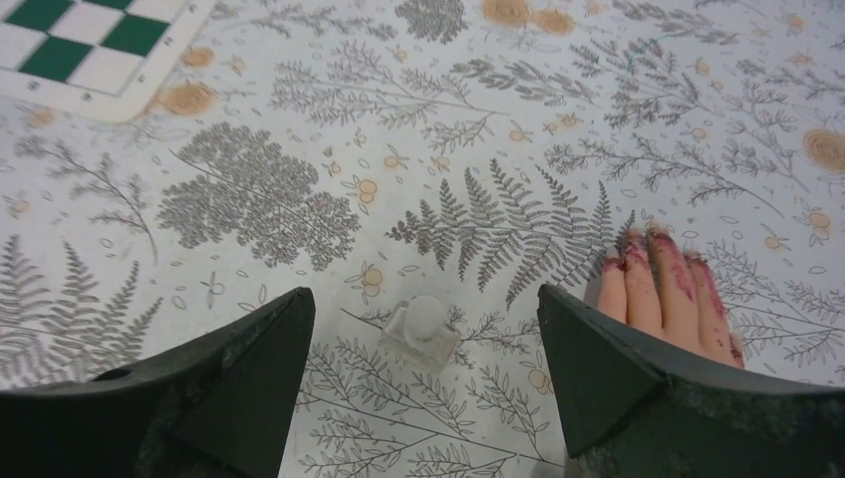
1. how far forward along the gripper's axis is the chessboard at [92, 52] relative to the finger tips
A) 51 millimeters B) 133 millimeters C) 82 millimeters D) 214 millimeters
D
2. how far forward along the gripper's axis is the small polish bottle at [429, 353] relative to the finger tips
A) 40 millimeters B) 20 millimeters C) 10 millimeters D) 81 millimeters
B
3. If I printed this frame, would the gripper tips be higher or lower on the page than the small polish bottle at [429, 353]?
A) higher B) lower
A
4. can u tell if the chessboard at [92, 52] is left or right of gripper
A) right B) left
B
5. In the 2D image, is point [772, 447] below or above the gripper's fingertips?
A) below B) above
A
